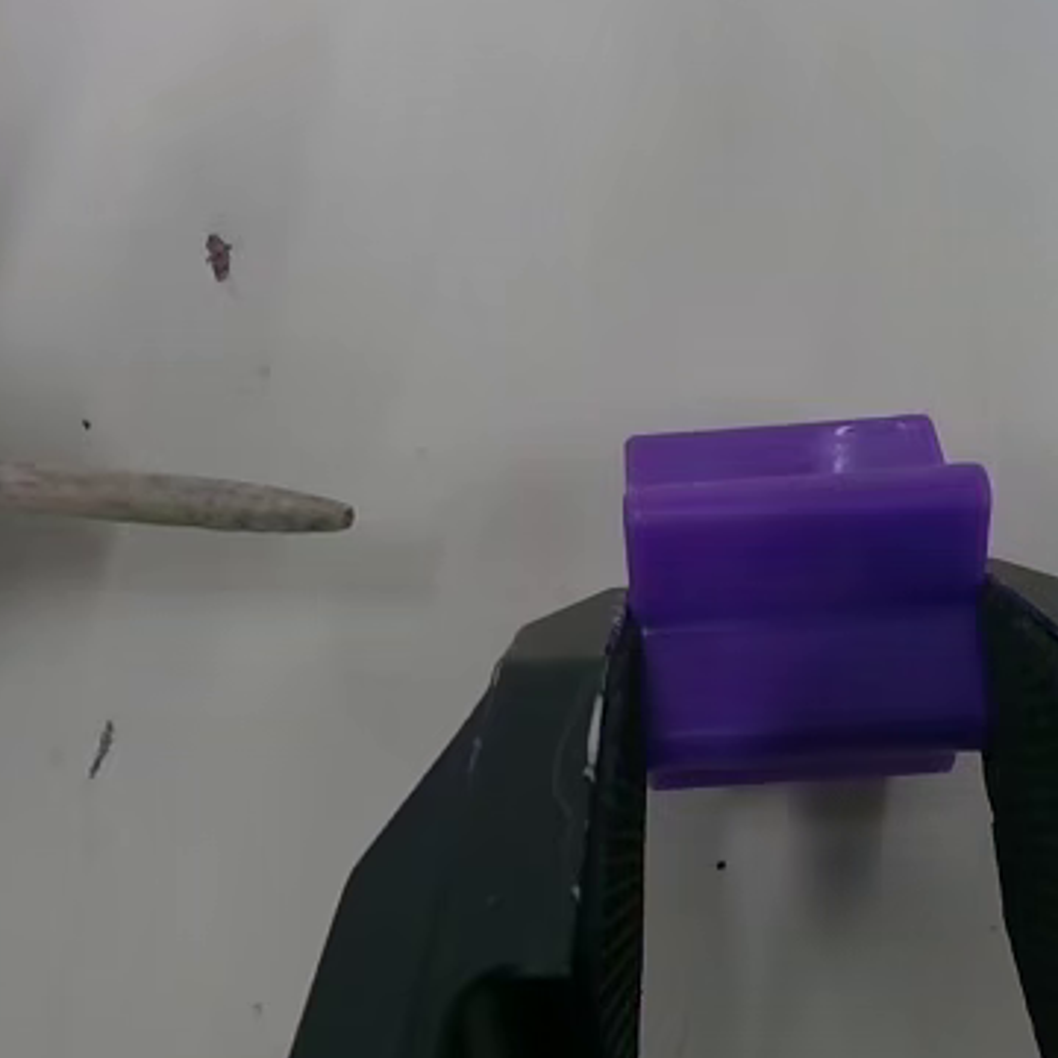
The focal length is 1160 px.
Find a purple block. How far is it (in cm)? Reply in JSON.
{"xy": [806, 559], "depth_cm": 8.9}
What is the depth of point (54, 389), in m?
0.135
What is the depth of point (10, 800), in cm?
11.6
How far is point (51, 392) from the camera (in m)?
0.135
